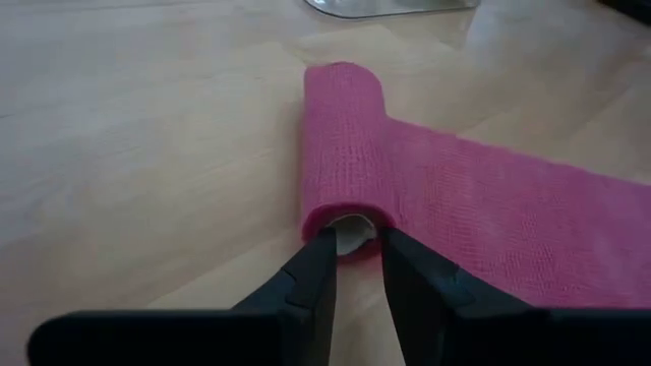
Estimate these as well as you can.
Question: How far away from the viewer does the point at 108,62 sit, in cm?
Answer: approximately 18.0 cm

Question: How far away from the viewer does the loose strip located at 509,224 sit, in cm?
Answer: approximately 16.7 cm

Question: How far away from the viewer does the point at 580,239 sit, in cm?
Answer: approximately 17.1 cm

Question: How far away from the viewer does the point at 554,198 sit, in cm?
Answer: approximately 18.8 cm

